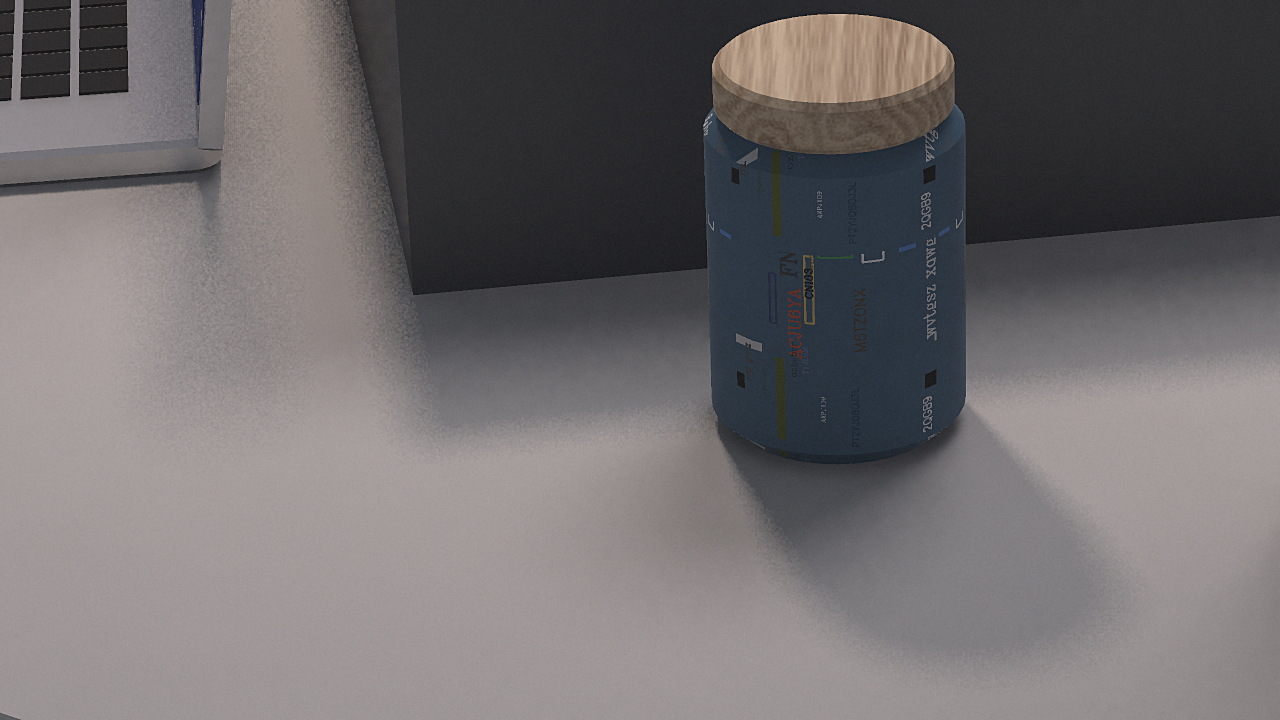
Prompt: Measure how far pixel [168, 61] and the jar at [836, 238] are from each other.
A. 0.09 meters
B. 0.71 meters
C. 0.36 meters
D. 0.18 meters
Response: C.

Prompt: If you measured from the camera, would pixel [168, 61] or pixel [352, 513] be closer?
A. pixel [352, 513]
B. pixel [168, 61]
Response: A.

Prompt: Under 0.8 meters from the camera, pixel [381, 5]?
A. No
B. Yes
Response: A.

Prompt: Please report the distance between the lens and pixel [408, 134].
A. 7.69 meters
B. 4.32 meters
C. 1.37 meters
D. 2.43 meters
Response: C.

